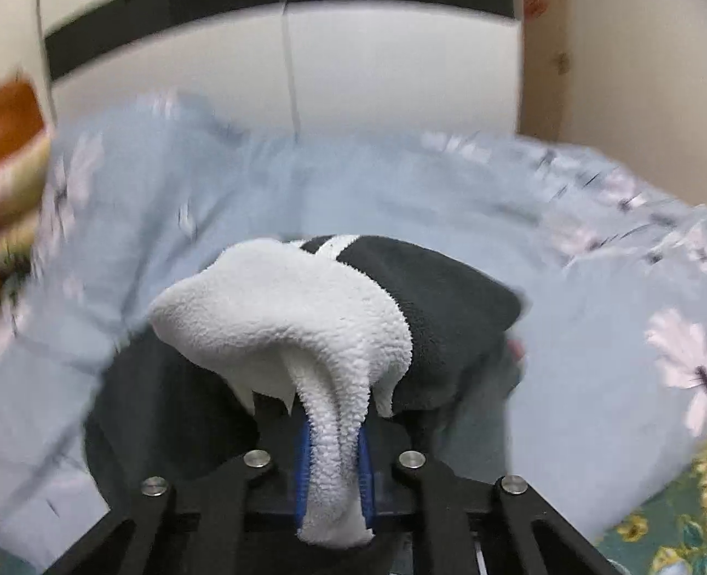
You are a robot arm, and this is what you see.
depth to pixel 316,19 ... 919 mm.
3D dist pixel 338,14 to pixel 303,100 ... 367 mm.
farther object (pixel 196,339 | pixel 338,14) ... Pixel 338,14.
distance camera to pixel 45,364 ... 247 mm.
distant one of pixel 303,100, pixel 550,253 ... Pixel 303,100.
estimated depth of pixel 548,209 ... 506 mm.
point-to-point distance pixel 548,209–pixel 196,339 ... 580 mm.
Euclidean distance pixel 550,253 to pixel 316,19 ... 1110 mm.
